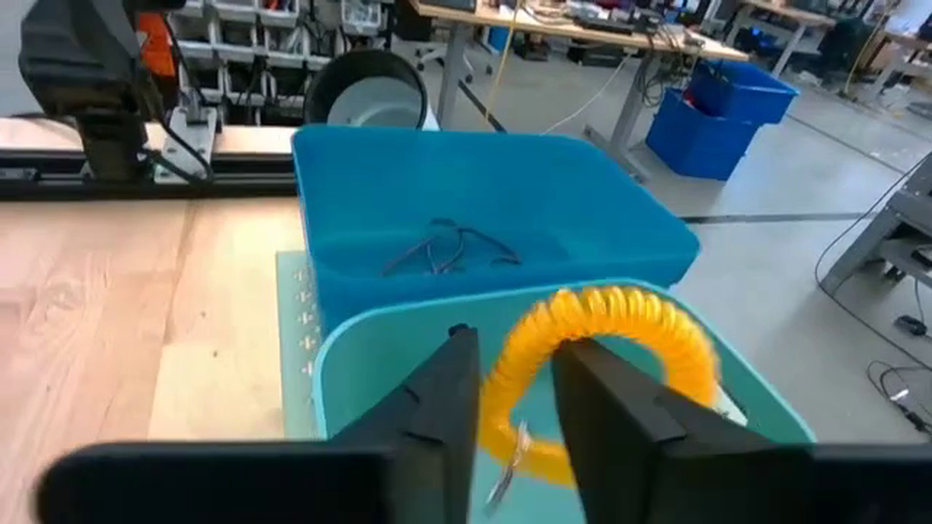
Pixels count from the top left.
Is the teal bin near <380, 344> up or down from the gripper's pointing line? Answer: down
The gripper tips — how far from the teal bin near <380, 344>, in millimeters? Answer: 71
